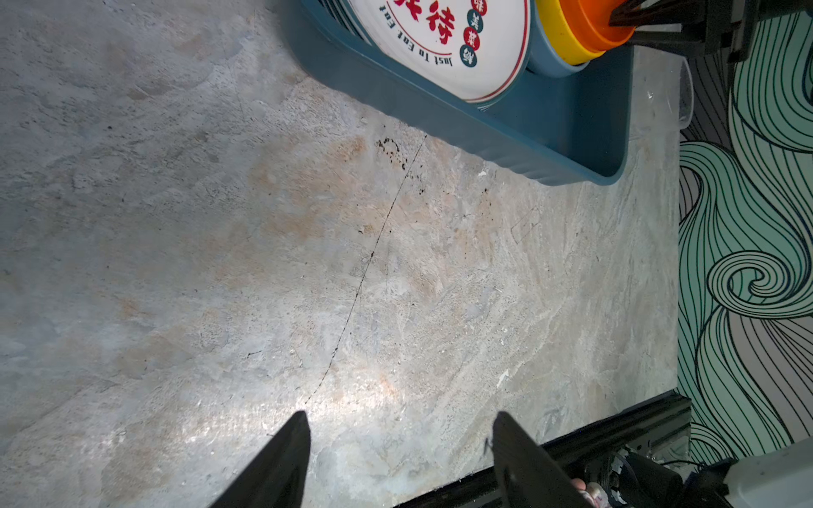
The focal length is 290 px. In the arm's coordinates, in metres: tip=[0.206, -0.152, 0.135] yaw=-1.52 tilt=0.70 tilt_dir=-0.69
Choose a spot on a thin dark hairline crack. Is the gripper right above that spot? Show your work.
Thin dark hairline crack: at (334, 355)
Spot straight below the gripper: (309, 341)
Offset right in the picture ≈ 0.019 m
Offset up in the picture ≈ -0.012 m
Picture right, in the arm's axes = (cos(yaw), sin(yaw)) = (cos(-1.52), sin(-1.52)) = (0.051, -0.999)
Picture up, in the arm's axes = (-sin(yaw), cos(yaw)) = (0.999, 0.051)
Move = offset right × picture right + offset up × picture up = 0.019 × (0.051, -0.999) + (-0.012) × (0.999, 0.051) = (-0.011, -0.020) m
Target = tip + move = (0.206, -0.152) + (-0.011, -0.020) = (0.195, -0.172) m
Length of the move = √((-0.011)² + (-0.020)²) = 0.023 m
Lined up (within 0.02 m)? 0.023 ≥ 0.02, so no
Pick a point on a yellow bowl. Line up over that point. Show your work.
Yellow bowl: at (574, 53)
Spot straight below the gripper: (309, 341)
Offset right in the picture ≈ 0.234 m
Offset up in the picture ≈ 0.243 m
Picture right, in the arm's axes = (cos(yaw), sin(yaw)) = (cos(-1.52), sin(-1.52)) = (0.051, -0.999)
Picture up, in the arm's axes = (-sin(yaw), cos(yaw)) = (0.999, 0.051)
Move = offset right × picture right + offset up × picture up = 0.234 × (0.051, -0.999) + 0.243 × (0.999, 0.051) = (0.255, -0.221) m
Target = tip + move = (0.206, -0.152) + (0.255, -0.221) = (0.461, -0.373) m
Length of the move = √(0.255² + (-0.221)²) = 0.337 m
Lined up already (within 0.02 m)? 0.337 ≥ 0.02, so no
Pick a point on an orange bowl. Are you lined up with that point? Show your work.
Orange bowl: at (585, 27)
Spot straight below the gripper: (309, 341)
Offset right in the picture ≈ 0.217 m
Offset up in the picture ≈ 0.247 m
Picture right, in the arm's axes = (cos(yaw), sin(yaw)) = (cos(-1.52), sin(-1.52)) = (0.051, -0.999)
Picture up, in the arm's axes = (-sin(yaw), cos(yaw)) = (0.999, 0.051)
Move = offset right × picture right + offset up × picture up = 0.217 × (0.051, -0.999) + 0.247 × (0.999, 0.051) = (0.258, -0.204) m
Target = tip + move = (0.206, -0.152) + (0.258, -0.204) = (0.464, -0.356) m
Length of the move = √(0.258² + (-0.204)²) = 0.329 m
Lined up (within 0.02 m)? 0.329 ≥ 0.02, so no
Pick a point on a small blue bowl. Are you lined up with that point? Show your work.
Small blue bowl: at (546, 64)
Spot straight below the gripper: (309, 341)
Offset right in the picture ≈ 0.226 m
Offset up in the picture ≈ 0.245 m
Picture right, in the arm's axes = (cos(yaw), sin(yaw)) = (cos(-1.52), sin(-1.52)) = (0.051, -0.999)
Picture up, in the arm's axes = (-sin(yaw), cos(yaw)) = (0.999, 0.051)
Move = offset right × picture right + offset up × picture up = 0.226 × (0.051, -0.999) + 0.245 × (0.999, 0.051) = (0.256, -0.213) m
Target = tip + move = (0.206, -0.152) + (0.256, -0.213) = (0.462, -0.365) m
Length of the move = √(0.256² + (-0.213)²) = 0.333 m
Lined up (within 0.02 m)? 0.333 ≥ 0.02, so no
